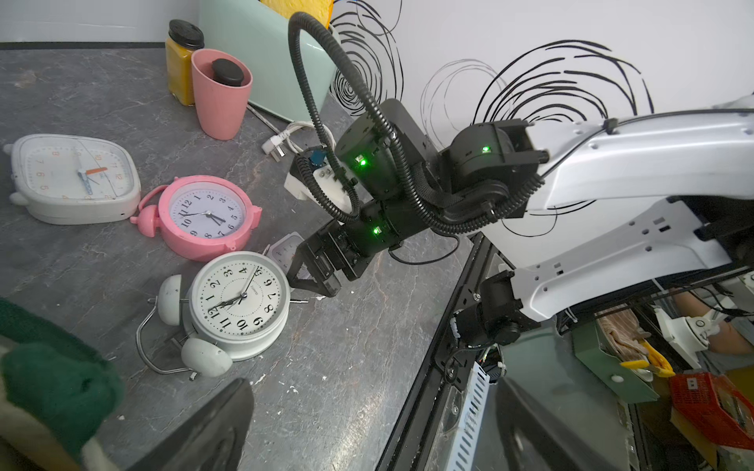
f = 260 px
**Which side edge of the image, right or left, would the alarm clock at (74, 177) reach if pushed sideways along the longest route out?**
right

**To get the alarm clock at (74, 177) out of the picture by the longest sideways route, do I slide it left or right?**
right

